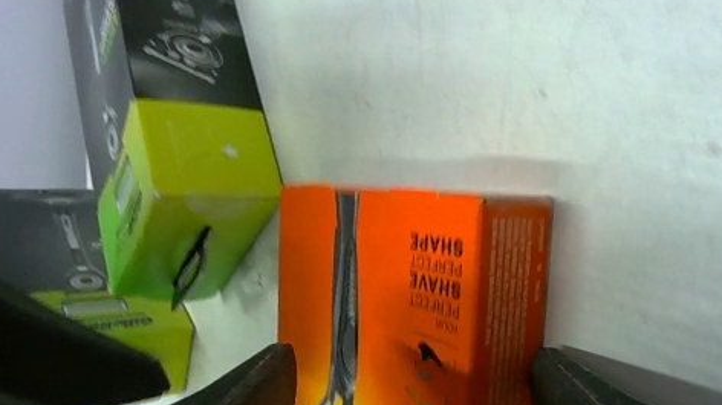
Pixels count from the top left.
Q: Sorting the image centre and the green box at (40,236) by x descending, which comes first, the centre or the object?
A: the centre
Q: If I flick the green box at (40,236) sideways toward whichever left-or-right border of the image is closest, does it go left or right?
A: left
